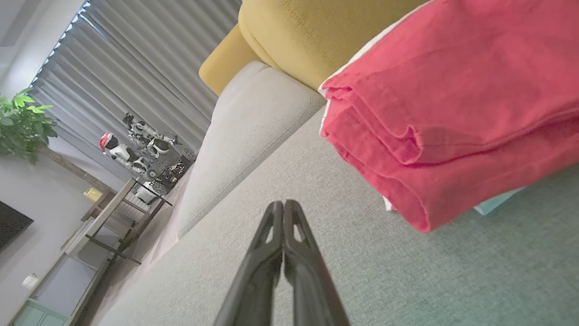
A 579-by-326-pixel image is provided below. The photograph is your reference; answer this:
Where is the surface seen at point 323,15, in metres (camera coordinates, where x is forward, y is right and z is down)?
(0.501, 0.061, -0.266)

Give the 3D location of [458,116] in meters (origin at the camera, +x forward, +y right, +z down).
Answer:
(0.149, 0.093, -0.025)

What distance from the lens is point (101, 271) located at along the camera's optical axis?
89.80 inches

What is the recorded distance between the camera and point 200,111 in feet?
12.315

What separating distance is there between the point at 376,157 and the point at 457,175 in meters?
0.041

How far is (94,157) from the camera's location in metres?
3.579

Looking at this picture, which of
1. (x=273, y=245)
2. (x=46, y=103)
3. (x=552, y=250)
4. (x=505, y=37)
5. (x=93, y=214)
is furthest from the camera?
(x=46, y=103)

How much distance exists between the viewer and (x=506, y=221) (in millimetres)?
142

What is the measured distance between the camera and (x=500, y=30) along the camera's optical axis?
0.171 meters

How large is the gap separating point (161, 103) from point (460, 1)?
13.005 ft

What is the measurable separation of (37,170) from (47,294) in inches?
63.45

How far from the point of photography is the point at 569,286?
0.360 ft

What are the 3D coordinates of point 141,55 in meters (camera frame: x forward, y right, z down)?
(3.370, -1.874, -1.361)

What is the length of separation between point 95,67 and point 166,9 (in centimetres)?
115.7

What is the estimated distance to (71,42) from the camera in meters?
3.165

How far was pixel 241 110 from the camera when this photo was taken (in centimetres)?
102.0

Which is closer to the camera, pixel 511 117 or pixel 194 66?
pixel 511 117

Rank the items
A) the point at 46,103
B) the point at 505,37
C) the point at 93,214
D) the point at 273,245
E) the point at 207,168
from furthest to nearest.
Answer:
the point at 46,103
the point at 93,214
the point at 207,168
the point at 505,37
the point at 273,245

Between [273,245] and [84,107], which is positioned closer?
[273,245]

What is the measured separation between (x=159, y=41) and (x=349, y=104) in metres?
3.893

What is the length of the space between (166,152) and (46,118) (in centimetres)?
131.5

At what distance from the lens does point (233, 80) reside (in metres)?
2.523
